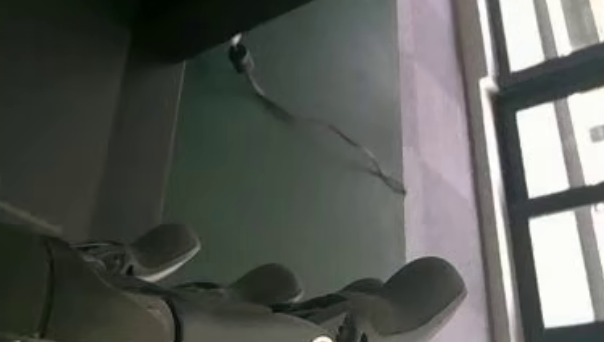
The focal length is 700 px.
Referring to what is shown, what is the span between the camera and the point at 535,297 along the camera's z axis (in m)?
2.383

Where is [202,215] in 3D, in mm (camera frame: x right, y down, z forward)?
(-61, 26, 425)

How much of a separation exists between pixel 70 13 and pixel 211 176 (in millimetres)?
143

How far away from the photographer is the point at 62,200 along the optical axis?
31.4cm

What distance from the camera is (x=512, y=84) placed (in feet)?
8.433

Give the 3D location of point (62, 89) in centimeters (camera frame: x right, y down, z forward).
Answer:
(-11.5, -3.9, 32.7)

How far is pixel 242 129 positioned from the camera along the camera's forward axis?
1.580 ft

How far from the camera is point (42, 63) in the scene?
0.320 meters

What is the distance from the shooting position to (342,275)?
548 millimetres

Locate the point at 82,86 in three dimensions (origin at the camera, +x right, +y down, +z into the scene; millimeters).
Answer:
(-109, -42, 338)

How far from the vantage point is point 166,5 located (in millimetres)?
366

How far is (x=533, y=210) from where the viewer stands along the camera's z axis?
98.08 inches

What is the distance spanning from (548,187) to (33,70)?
240.7 centimetres

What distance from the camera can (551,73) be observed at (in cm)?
249.2

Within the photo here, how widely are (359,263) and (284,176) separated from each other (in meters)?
0.113
